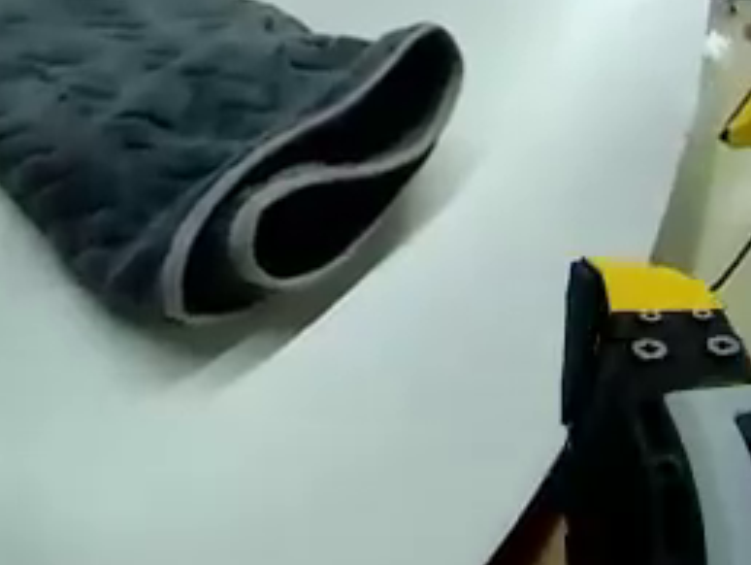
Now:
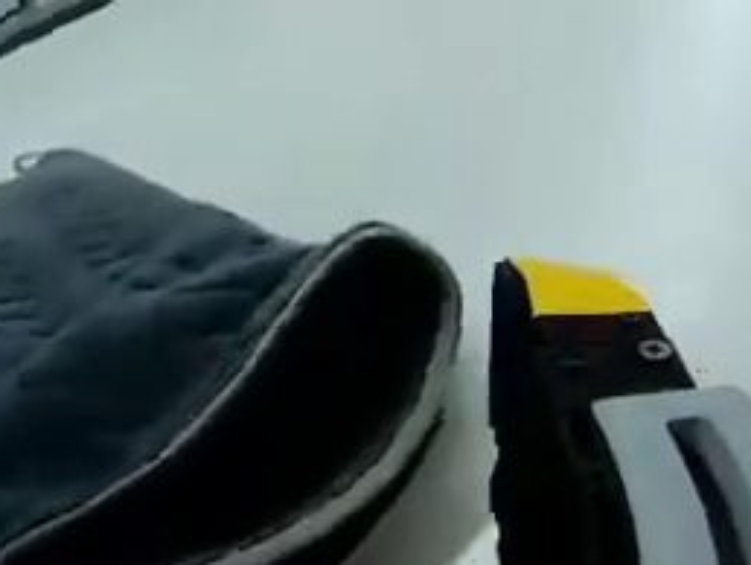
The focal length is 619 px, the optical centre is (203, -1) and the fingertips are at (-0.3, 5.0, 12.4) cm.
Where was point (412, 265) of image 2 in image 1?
[439, 53]
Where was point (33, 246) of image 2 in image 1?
out of view
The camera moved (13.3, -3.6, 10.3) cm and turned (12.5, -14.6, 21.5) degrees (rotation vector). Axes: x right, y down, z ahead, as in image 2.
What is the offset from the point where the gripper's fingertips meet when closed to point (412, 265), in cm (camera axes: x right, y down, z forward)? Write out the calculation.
In image 1: (439, 53)
Lens distortion: large, but it mostly cancels out here
With the camera's turn undone = (439, 53) rotated by (-12.5, 14.6, -21.5) degrees = (684, 68)
Shift in x = 684 - 412 = 272 px
Pixels from centre = 684 - 203 = 481 px
Depth = (focal length × move right - pixels from centre × move ahead) / shift = (619 × 13.3 - 481 × 10.3) / 272 = (8232.7 - 4954.3) / 272 = 3278.4 / 272 = 12.1 cm
Right of the camera ≈ 4.6 cm
Down from the camera ≈ 5.8 cm
Offset = (right, down, depth) - fingertips = (4.6, 5.8, 12.1) - (-0.3, 5.0, 12.4) = (4.9, 0.8, -0.3) cm
Between the fingers? maybe
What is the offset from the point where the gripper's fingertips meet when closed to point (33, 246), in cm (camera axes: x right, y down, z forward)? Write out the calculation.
In image 1: out of view, so can't triangulate
Estimated depth ≈ 26.7 cm
Right of the camera ≈ -8.0 cm
Down from the camera ≈ 11.6 cm
Offset = (right, down, depth) - fingertips = (-8.0, 11.6, 26.7) - (-0.3, 5.0, 12.4) = (-7.7, 6.6, 14.3) cm
Between the fingers? no
